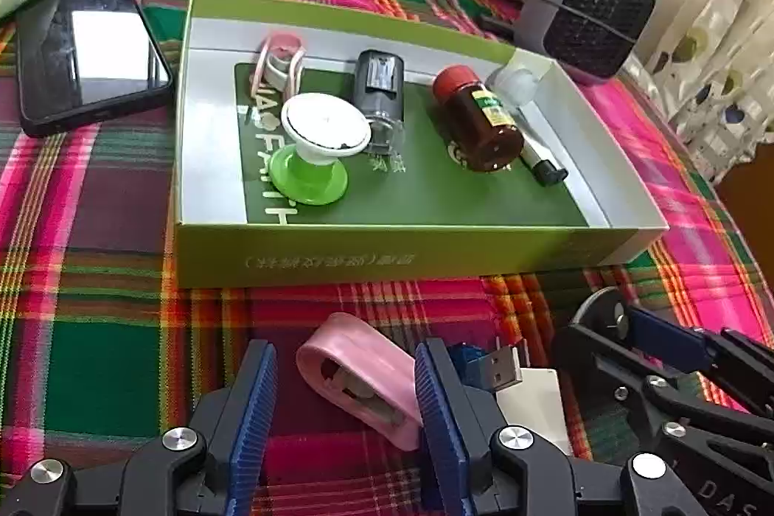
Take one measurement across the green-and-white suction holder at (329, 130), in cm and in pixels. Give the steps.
Real size: about 4.3 cm
Opposite edges: (306, 203), (333, 96)
Size in pixels = sqrt((333 - 306)^2 + (203 - 96)^2) = 110 px
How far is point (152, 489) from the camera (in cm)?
6.3
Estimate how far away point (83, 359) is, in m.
0.121
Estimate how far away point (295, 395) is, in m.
0.136
